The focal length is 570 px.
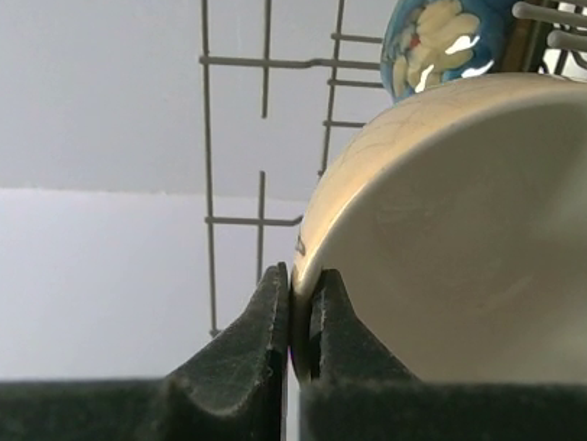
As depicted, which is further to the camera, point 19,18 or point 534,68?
point 19,18

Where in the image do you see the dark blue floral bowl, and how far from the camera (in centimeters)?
(451, 19), 24.1 centimeters

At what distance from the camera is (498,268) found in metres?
0.180

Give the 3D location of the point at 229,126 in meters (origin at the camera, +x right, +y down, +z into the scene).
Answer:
(-0.067, -0.099, 0.599)

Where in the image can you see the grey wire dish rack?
[266,61]

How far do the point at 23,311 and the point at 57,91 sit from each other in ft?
0.952

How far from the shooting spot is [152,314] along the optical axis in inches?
27.91

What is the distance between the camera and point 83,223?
74.6cm

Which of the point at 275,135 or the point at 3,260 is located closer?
the point at 275,135

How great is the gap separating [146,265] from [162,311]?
6.4 cm

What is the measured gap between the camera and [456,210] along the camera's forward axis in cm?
16.6

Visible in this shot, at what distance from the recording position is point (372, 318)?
16.9 centimetres

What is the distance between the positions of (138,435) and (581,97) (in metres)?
0.123

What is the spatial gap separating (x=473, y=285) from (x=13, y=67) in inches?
19.42

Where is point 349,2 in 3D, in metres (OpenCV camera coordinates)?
(0.041, -0.159, 0.407)

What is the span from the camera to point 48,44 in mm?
493

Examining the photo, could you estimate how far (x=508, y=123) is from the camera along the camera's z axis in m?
0.134

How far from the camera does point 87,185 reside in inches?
29.31

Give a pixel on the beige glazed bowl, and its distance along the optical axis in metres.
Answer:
(516, 246), 0.176 metres

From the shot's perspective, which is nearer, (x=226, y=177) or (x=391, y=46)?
(x=391, y=46)
